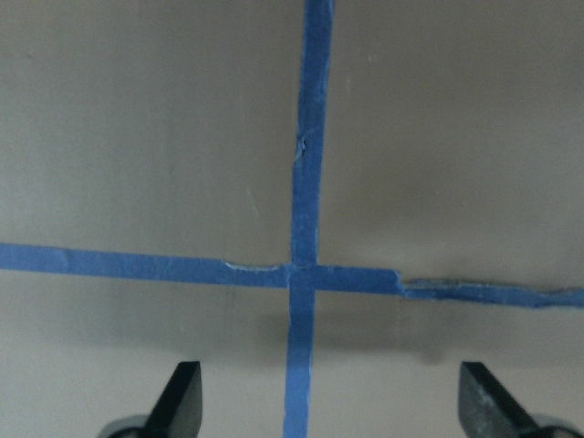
### What's the distance to the point at (271, 198) from the camera position, in cm?
16.1

### is the point at (453, 273) closer than 22 cm to the camera
yes

### nearer the camera? the point at (475, 36) or the point at (252, 410)
point at (475, 36)

### How far do you reckon the point at (91, 96) is from the point at (252, 410), in cm?
13.9

### Estimate the true distance between the point at (271, 198) and the point at (453, 273). In cm, please.
7.7

### What is the depth value of the point at (3, 286), in cm?
16.9

